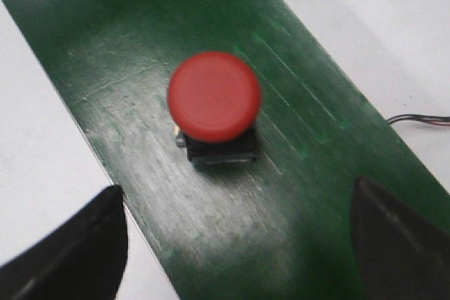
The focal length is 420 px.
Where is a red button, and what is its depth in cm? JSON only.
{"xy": [214, 90], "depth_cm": 15.0}
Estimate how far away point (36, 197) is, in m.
0.295
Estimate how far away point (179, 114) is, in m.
0.148
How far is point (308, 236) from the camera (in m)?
0.219
